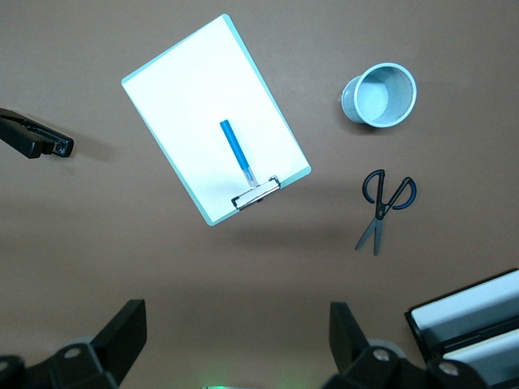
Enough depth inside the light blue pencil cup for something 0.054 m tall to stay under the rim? yes
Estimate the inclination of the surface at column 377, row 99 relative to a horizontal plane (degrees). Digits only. 2
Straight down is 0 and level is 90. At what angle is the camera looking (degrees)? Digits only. 12
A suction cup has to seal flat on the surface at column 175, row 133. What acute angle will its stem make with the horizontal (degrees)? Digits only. 90
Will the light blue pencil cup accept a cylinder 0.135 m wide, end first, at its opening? no
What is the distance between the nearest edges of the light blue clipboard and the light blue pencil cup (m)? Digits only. 0.092
